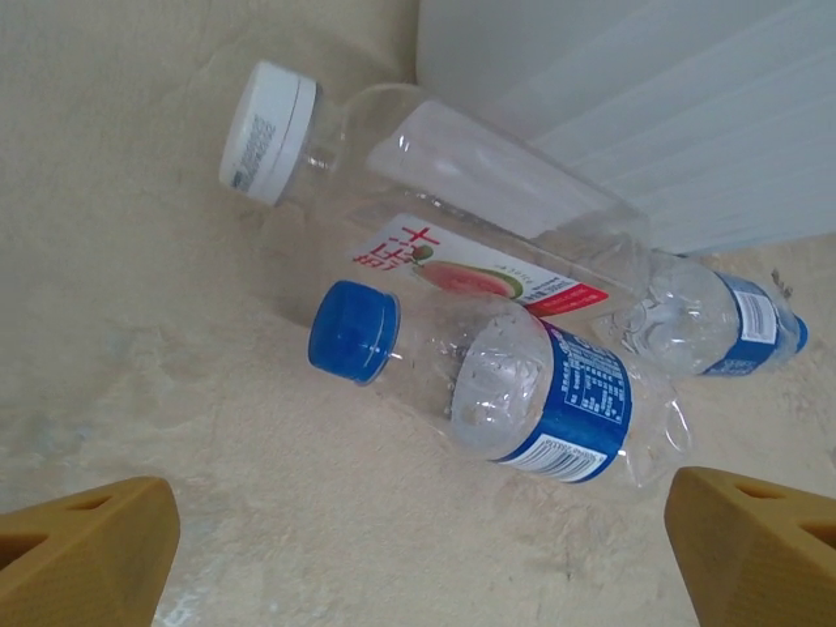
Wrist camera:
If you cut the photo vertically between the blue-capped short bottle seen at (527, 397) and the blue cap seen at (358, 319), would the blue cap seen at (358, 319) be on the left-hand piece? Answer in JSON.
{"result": "yes"}

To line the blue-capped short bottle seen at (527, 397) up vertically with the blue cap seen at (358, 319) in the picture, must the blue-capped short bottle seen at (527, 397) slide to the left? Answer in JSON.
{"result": "yes"}

